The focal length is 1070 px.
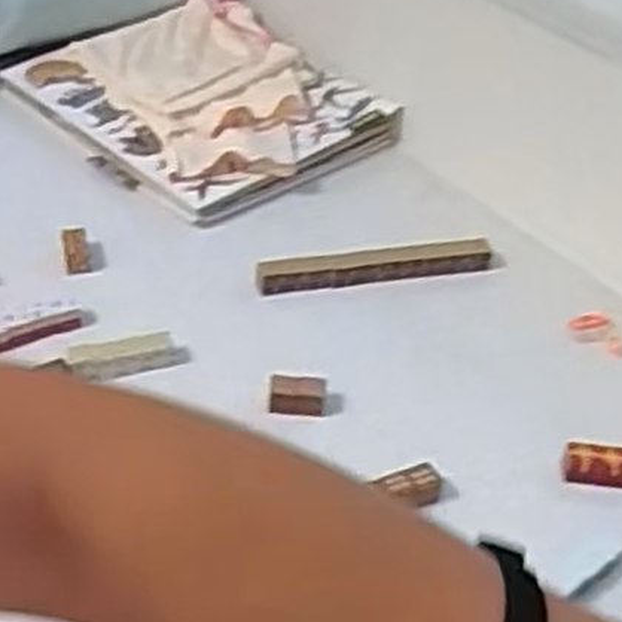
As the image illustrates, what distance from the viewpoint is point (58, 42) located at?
1264 millimetres

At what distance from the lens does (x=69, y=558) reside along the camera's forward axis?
0.33 meters

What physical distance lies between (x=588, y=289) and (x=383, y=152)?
0.30 meters

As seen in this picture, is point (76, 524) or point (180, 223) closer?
point (76, 524)

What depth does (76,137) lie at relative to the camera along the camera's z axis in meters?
1.15

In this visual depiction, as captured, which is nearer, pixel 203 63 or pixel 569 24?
pixel 569 24

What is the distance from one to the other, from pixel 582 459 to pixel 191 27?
2.434 ft

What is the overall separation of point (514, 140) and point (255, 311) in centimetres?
31.2

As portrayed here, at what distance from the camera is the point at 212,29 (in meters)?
1.26

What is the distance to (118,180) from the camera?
1.08 metres

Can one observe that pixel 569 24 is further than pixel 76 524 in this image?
Yes

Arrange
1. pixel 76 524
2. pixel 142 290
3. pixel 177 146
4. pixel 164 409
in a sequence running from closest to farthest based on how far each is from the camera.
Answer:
1. pixel 76 524
2. pixel 164 409
3. pixel 142 290
4. pixel 177 146

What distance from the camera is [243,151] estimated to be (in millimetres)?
1079

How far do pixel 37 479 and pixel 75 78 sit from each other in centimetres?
95.9

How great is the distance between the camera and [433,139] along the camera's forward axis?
3.732ft

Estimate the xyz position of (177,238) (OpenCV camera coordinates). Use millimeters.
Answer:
(-125, -67, 1012)

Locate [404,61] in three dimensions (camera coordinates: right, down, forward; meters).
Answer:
(0.095, -0.258, 1.164)

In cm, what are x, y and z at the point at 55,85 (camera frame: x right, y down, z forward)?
(-28.5, -25.0, 120.8)

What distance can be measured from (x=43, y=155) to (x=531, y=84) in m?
0.49

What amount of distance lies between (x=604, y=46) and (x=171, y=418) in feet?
2.42

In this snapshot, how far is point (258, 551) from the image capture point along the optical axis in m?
0.35

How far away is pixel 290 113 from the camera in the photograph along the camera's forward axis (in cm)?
112.9

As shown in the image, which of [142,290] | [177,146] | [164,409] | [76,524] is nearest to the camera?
[76,524]
